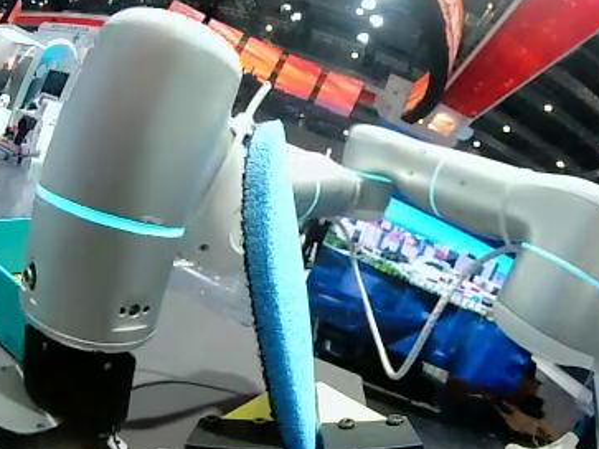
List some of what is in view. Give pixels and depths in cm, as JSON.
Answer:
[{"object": "insole", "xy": [274, 360], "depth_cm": 7.1}]

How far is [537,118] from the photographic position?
517.4 centimetres

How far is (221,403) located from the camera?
59.3 centimetres

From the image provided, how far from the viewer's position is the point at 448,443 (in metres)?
2.025

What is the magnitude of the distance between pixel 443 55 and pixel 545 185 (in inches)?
209.23

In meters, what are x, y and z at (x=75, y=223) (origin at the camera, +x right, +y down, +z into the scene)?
(-0.107, -0.003, 0.142)

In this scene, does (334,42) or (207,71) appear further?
(334,42)

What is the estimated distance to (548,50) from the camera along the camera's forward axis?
315.3 centimetres

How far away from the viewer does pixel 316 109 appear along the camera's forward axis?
21.519 feet

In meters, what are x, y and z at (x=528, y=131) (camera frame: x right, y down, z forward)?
(4.466, -1.967, 5.666)

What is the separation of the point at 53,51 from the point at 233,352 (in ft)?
18.869

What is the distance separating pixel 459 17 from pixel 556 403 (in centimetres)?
537.0

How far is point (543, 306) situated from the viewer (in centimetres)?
26.5

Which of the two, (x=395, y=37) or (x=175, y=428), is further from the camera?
(x=395, y=37)

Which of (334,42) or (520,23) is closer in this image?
(520,23)

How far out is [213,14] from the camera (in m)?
5.904

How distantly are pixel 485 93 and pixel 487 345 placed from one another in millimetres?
4356

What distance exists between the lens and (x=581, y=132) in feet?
15.053
